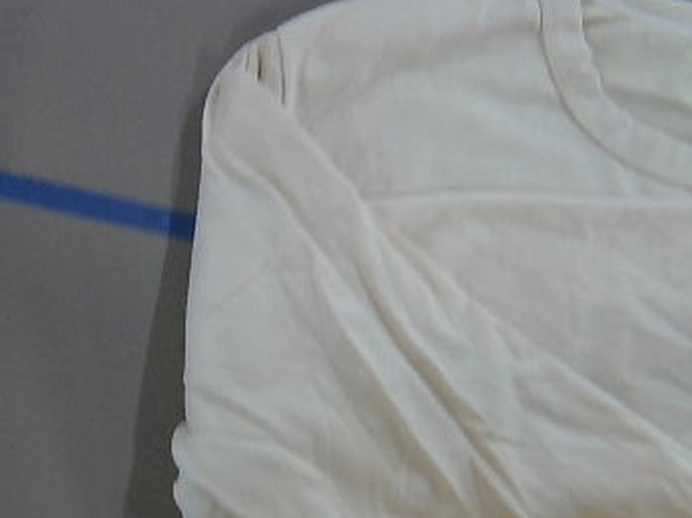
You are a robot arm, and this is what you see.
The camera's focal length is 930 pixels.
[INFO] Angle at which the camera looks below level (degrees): 72°
